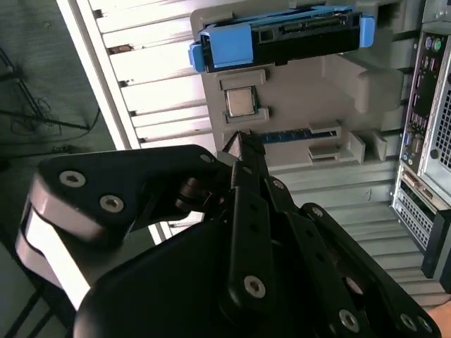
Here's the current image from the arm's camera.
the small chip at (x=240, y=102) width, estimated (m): 0.033
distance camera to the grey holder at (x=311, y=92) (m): 0.341
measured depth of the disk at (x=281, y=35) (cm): 17.7
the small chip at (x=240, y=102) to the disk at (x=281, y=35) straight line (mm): 166
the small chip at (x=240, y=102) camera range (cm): 34.2
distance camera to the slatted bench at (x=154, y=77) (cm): 34.9
